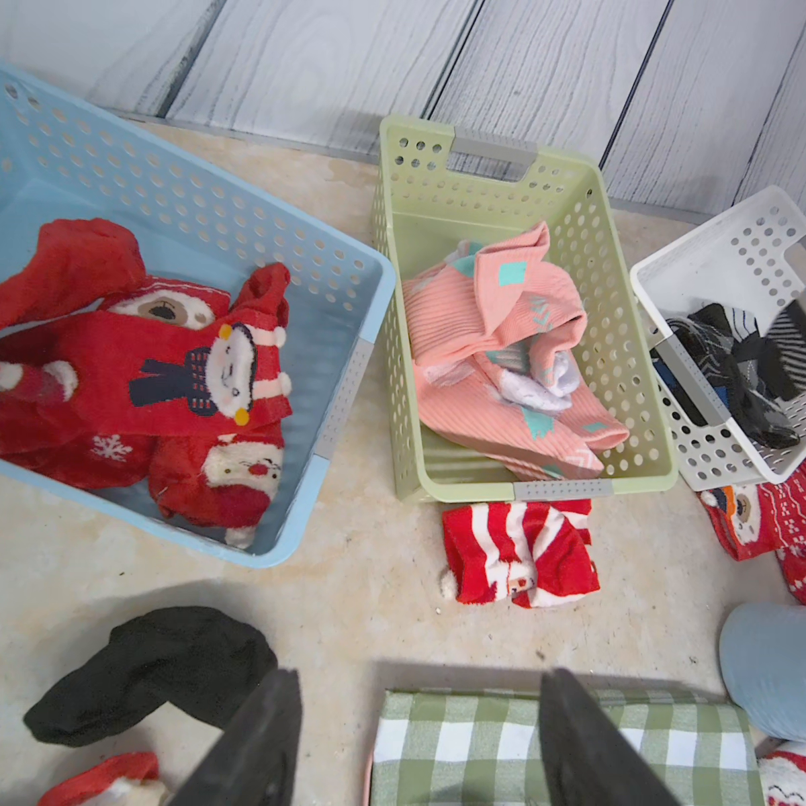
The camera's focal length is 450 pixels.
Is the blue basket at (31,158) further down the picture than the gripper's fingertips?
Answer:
No.
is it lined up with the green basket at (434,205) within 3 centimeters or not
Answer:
No.
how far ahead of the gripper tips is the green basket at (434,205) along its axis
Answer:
41.0 centimeters.
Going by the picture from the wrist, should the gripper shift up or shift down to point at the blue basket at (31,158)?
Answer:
Up.
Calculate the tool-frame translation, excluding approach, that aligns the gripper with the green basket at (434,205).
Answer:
Right: 2.6 centimeters, up: 7.0 centimeters.
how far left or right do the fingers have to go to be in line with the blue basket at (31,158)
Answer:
Left: 27.1 centimeters.
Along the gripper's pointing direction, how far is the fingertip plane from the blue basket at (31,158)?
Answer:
31.0 centimeters.
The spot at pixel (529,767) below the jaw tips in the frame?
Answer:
Yes.
